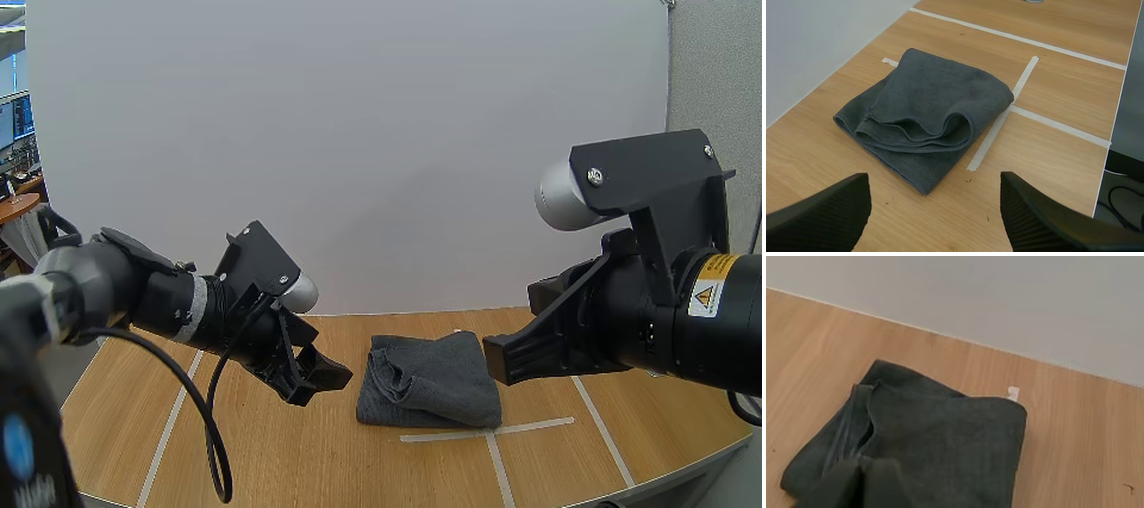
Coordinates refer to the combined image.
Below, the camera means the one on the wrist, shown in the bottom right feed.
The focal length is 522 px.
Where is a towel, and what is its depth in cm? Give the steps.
Location: (931, 442)
Opposite edges: (832, 418), (1011, 494)
Span in pixels = sqrt((1011 - 832)^2 + (494 - 418)^2) = 194 px
Physical span ≈ 18.3 cm
Depth = focal length * physical span / span in pixels = 522 * 18.3 / 194 = 49.2 cm
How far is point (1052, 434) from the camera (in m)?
0.536
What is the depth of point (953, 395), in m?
0.545
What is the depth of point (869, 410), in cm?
51.2
